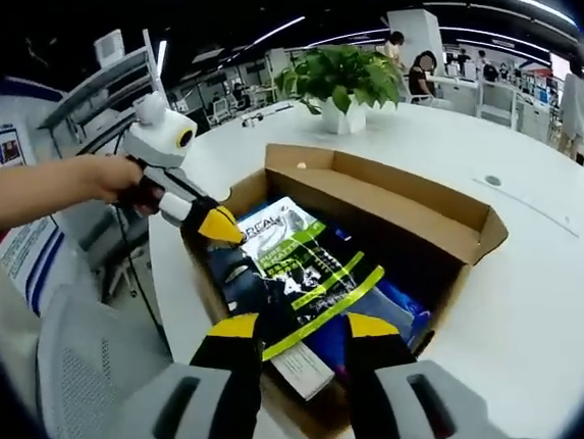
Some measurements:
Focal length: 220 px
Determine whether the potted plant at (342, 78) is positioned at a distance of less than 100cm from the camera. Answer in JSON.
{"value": true}
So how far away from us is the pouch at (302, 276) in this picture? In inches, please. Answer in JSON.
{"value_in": 6.8}
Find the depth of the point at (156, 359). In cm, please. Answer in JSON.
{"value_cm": 91.0}
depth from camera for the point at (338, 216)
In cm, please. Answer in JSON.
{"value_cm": 22.4}
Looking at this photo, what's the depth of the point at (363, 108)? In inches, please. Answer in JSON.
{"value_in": 22.9}
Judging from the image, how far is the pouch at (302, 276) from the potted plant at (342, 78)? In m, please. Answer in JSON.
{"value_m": 0.529}
